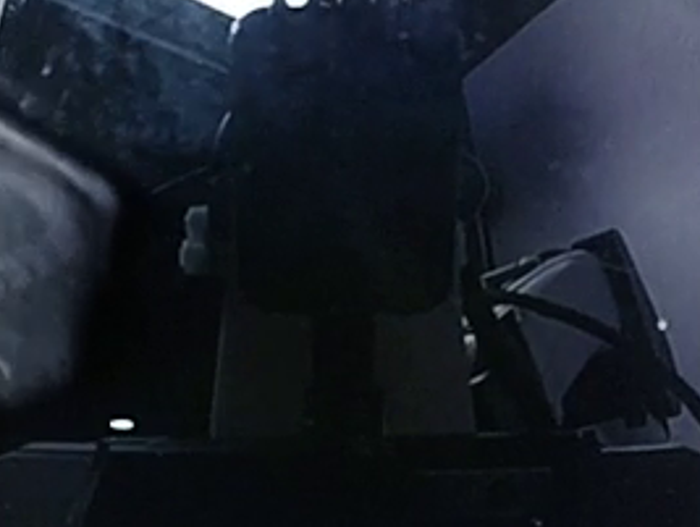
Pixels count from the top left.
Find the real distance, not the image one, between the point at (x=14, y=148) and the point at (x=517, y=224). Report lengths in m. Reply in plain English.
Straight line: 0.039 m.
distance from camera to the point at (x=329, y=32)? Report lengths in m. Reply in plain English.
Looks like 0.069 m.
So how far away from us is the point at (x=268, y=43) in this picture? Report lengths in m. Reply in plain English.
Looks like 0.069 m.
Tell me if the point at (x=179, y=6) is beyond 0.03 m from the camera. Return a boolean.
true
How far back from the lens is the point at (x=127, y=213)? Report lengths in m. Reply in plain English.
0.069 m from the camera.
